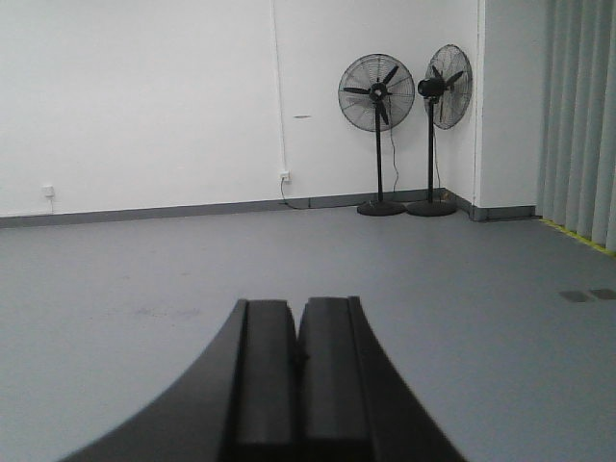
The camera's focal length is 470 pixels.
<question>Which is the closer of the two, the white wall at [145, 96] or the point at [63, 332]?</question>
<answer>the point at [63, 332]</answer>
